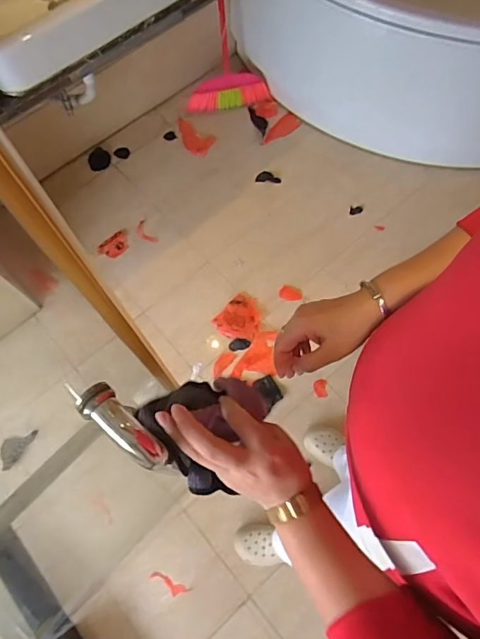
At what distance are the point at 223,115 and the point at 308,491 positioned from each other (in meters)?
2.007

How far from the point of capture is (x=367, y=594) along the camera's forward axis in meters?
0.380

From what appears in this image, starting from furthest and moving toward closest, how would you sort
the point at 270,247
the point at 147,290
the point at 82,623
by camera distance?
the point at 270,247, the point at 147,290, the point at 82,623

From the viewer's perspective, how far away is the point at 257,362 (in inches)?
57.34

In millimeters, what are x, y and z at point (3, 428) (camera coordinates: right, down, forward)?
(-719, 332, 1366)

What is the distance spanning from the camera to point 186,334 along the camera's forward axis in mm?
1502

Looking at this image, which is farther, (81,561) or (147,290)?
(147,290)

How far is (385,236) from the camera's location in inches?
69.69

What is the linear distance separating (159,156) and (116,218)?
329 millimetres

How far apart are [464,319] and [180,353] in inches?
49.34

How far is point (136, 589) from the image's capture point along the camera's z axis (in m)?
1.178

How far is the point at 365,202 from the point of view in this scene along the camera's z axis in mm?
1877

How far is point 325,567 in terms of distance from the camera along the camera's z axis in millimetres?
392

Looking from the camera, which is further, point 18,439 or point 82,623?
point 18,439

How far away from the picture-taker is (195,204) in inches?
69.13

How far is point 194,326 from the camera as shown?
151.1 cm

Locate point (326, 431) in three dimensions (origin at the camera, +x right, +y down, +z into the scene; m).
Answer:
(0.262, 0.341, 1.358)

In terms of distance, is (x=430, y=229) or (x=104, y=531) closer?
(x=104, y=531)

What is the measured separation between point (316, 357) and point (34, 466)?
113.9 centimetres

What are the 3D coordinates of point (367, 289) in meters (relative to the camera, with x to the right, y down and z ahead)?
(0.140, -0.033, 0.491)

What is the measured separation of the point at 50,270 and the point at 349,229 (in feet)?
3.892

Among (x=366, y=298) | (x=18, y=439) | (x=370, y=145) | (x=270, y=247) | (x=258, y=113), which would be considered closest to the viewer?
(x=366, y=298)

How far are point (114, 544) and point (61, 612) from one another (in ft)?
0.641
